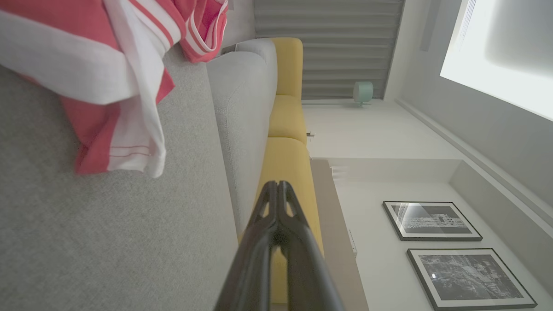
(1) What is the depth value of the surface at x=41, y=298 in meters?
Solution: 0.11 m.
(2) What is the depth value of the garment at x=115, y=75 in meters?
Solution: 0.10 m.
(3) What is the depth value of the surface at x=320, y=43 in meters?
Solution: 3.52 m.
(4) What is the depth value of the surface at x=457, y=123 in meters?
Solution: 2.52 m.
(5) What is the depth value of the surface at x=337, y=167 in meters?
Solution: 2.21 m.
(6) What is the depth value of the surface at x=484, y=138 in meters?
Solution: 2.16 m.
